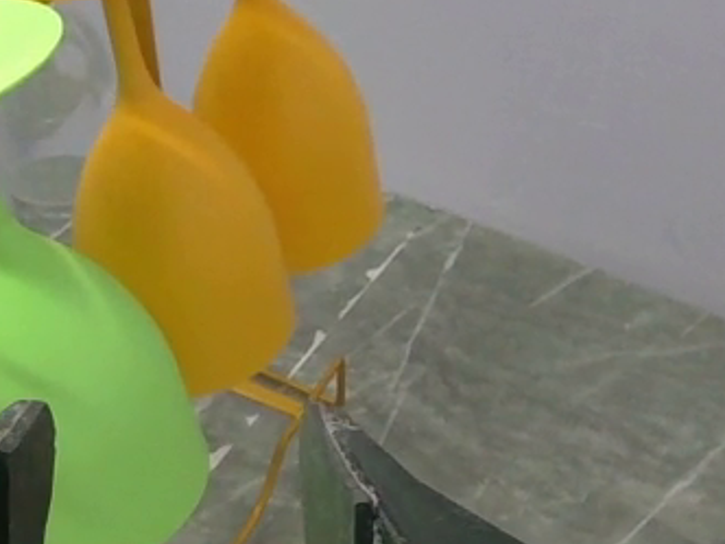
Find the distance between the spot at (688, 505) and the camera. 566 mm
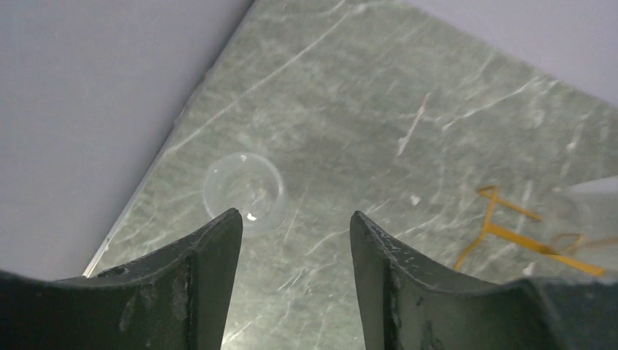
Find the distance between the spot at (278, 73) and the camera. 438 mm
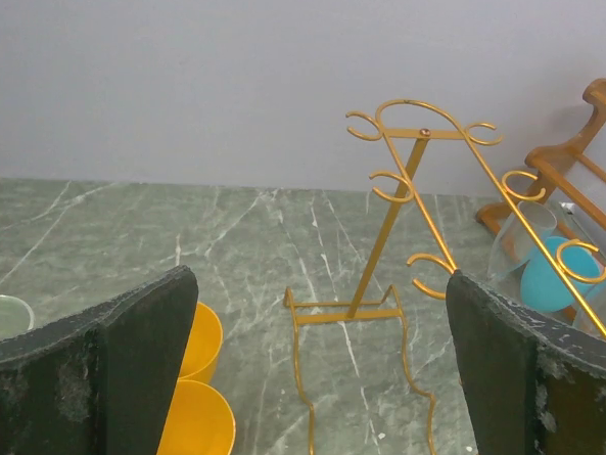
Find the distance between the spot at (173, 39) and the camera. 607 mm
